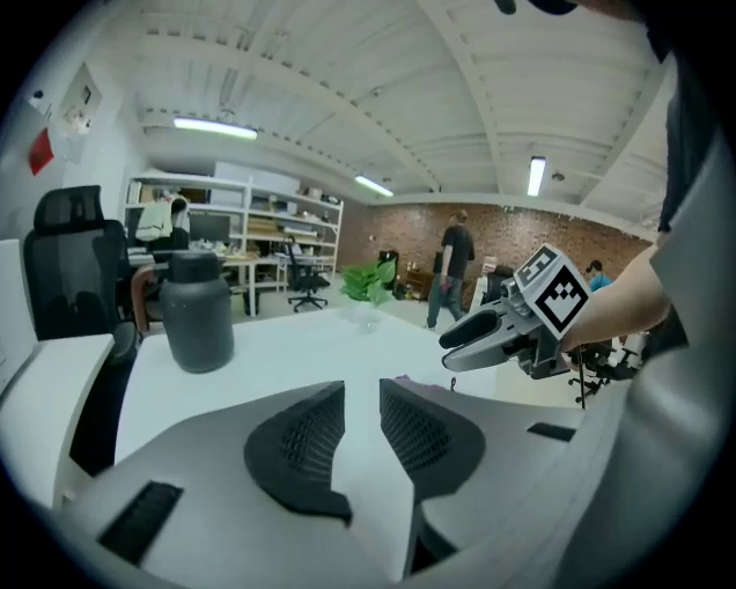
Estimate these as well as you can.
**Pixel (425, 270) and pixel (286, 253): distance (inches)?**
125.6 in

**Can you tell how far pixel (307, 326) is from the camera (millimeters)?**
515 mm

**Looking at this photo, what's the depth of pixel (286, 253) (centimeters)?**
286.0 cm

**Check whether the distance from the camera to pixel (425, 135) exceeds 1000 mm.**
yes

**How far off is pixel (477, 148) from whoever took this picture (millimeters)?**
1989 mm

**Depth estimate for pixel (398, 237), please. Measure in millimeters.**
4689 mm

